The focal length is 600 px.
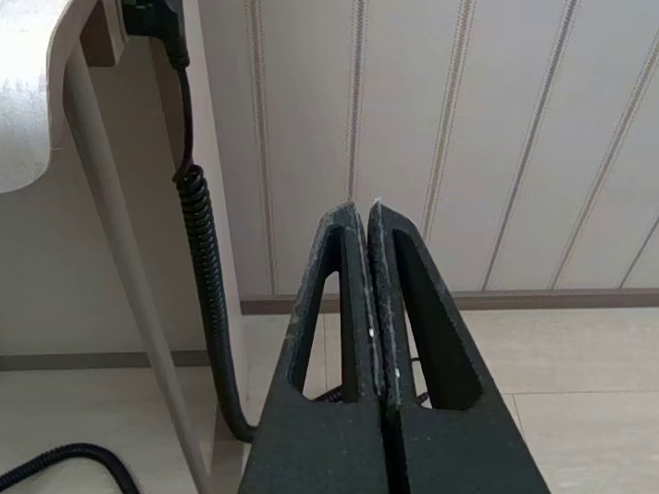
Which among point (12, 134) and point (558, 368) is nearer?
point (12, 134)

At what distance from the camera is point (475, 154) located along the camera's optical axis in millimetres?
945

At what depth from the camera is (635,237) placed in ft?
3.652

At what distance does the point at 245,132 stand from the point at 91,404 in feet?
1.947

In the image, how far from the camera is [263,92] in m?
0.835

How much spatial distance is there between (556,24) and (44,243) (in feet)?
2.598

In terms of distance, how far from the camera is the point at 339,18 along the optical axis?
75.9cm

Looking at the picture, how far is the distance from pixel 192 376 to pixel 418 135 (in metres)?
0.575

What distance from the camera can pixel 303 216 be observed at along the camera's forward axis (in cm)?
103.5

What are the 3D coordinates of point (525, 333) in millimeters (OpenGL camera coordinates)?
(389, -172, -1192)

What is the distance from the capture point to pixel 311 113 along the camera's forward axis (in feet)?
2.851

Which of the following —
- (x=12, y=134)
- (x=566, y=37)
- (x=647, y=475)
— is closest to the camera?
(x=12, y=134)

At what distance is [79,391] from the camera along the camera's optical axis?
1.102m

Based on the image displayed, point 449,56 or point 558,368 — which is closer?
point 449,56

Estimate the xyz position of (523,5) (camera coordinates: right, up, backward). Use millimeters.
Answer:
(247, 309, -759)

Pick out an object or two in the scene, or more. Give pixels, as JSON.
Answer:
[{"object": "coiled black cable", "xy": [204, 251]}]

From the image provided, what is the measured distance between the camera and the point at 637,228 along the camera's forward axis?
3.578 feet
